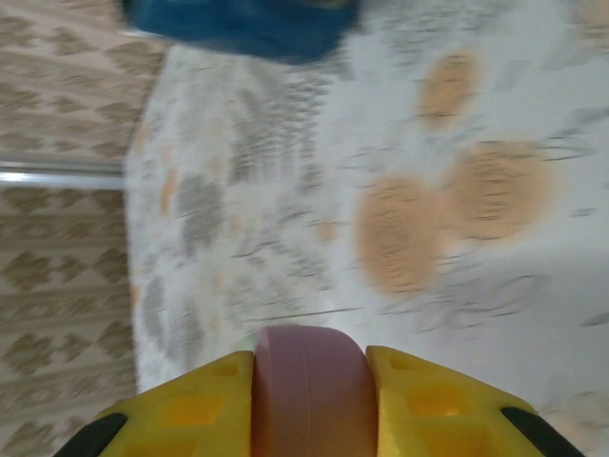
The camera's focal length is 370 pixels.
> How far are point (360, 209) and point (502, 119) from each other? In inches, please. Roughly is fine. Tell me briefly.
distance from point (360, 209) to point (502, 119) is roughly 3 in
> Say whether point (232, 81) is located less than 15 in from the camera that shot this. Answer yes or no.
Yes.
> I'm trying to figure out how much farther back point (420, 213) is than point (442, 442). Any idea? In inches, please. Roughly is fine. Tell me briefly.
The range offset of point (420, 213) beyond point (442, 442) is 3 in.
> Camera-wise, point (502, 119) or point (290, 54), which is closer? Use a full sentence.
Of the two, point (502, 119) and point (290, 54), the one nearest the camera is point (502, 119).
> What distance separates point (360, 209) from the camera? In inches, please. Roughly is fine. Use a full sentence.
As far as I can tell, point (360, 209) is 6 in from the camera.
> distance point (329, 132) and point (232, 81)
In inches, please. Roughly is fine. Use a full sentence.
The real-world distance between point (329, 132) and point (232, 81) is approximately 5 in.
